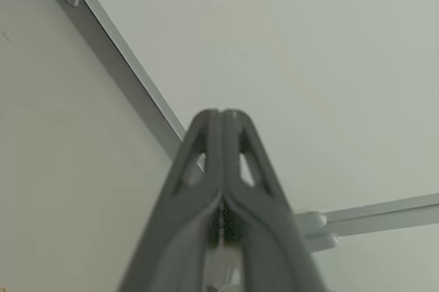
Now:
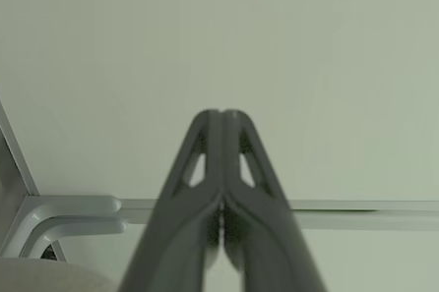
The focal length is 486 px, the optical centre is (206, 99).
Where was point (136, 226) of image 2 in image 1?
[348, 238]
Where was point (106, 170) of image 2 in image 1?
[305, 187]
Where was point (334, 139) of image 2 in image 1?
out of view
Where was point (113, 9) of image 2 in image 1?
[273, 30]
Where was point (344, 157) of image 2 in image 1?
out of view
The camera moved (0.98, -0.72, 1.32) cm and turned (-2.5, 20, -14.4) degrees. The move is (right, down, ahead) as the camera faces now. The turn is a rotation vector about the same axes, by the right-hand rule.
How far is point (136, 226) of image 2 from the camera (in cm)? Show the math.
Same point in image 1: (348, 238)
Lens distortion: small
Without the rotation = (348, 238) rotated by (2.5, -20, 14.4) degrees = (141, 221)
Disparity in x = 141 - 136 = 5 px, too small to triangulate
Estimated depth ≈ 93.0 cm
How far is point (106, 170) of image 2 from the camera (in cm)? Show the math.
Same point in image 1: (305, 187)
Lens distortion: small
Without the rotation = (305, 187) rotated by (2.5, -20, 14.4) degrees = (113, 165)
Disparity in x = 113 - 106 = 7 px, too small to triangulate
Estimated depth ≈ 84.4 cm
